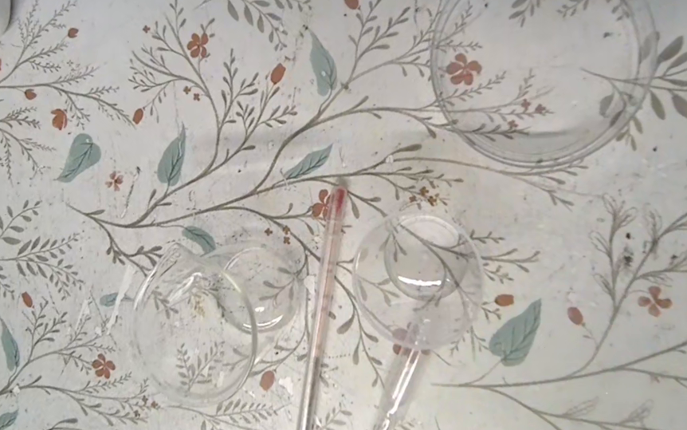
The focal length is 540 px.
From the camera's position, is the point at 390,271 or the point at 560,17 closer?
the point at 560,17

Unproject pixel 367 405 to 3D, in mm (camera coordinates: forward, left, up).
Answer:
(280, -11, -89)

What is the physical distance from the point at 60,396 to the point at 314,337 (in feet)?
0.548

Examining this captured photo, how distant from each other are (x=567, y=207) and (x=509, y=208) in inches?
0.99

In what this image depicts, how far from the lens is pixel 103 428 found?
317mm

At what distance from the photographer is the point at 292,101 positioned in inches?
10.69

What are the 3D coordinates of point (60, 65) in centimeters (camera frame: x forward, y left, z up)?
(29.9, 16.5, 8.1)

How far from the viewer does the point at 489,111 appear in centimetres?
25.1

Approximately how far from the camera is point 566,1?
239mm

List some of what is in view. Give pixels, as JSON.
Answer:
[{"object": "thin glass rod", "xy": [317, 342]}, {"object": "beaker", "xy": [197, 330]}]

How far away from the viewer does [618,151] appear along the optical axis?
0.241 metres

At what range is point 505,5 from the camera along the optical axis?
244 millimetres

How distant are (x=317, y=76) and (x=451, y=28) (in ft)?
0.225

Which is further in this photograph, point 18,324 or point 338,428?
point 18,324

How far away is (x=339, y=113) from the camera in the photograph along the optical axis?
0.876 ft

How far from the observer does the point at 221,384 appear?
0.973ft

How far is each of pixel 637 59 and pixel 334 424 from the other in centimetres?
21.7

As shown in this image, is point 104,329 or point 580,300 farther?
point 104,329
